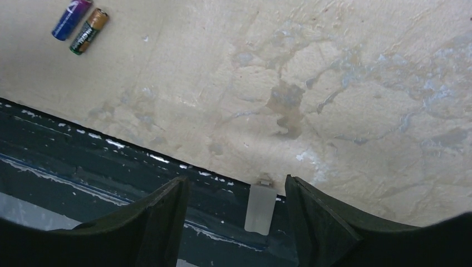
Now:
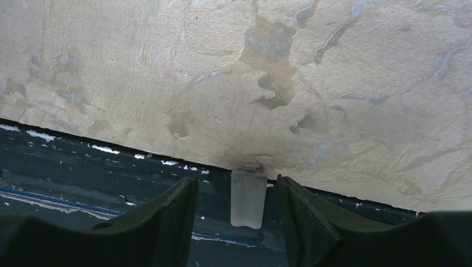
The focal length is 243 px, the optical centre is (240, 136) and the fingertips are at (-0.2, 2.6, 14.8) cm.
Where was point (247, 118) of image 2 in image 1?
[267, 146]
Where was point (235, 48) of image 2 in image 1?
[263, 98]
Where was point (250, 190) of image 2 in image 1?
[262, 201]
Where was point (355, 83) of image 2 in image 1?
[344, 128]
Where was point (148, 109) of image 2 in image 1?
[197, 132]
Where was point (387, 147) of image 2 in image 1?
[367, 178]
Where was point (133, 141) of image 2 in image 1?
[180, 154]
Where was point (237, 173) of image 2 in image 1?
[255, 187]
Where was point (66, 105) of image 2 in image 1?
[139, 124]
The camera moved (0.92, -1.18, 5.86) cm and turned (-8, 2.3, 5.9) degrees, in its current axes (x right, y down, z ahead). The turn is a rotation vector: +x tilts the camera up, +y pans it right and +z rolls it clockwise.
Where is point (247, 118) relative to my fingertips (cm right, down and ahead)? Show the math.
In image 1: (267, 146)
Lens distortion: small
Corrected for the turn = (267, 146) rotated by (8, -2.3, -5.9) degrees = (256, 110)
Shift in x = 256 − 247 = 9 px, too small to triangulate
Estimated depth ≈ 14.9 cm
Right of the camera = (x − centre x) × depth / focal length = (247 − 240) × 14.9 / 243 = 0.4 cm
Down from the camera = (y − centre y) × depth / focal length = (118 − 136) × 14.9 / 243 = -1.1 cm
From the fingertips = (right, down, depth) − fingertips = (0.4, -1.1, 14.9) − (-0.2, 2.6, 14.8) = (0.6, -3.7, 0.1) cm
Between the fingers? no
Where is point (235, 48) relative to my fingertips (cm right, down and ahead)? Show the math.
In image 1: (263, 98)
Lens distortion: small
Corrected for the turn = (263, 98) rotated by (8, -2.3, -5.9) degrees = (248, 61)
Shift in x = 248 − 235 = 13 px
Pixels from centre = 248 − 240 = 8 px
Depth = (focal length × move right − pixels from centre × move ahead) / shift = (243 × 0.92 − 8 × 5.86) / 13 = (223.56 − 46.88) / 13 = 176.68 / 13 = 13.6 cm
Right of the camera = (x − centre x) × depth / focal length = (235 − 240) × 13.6 / 243 = -0.3 cm
Down from the camera = (y − centre y) × depth / focal length = (48 − 136) × 13.6 / 243 = -4.9 cm
From the fingertips = (right, down, depth) − fingertips = (-0.3, -4.9, 13.6) − (-0.2, 2.6, 14.8) = (-0.1, -7.5, -1.2) cm
Between the fingers? no
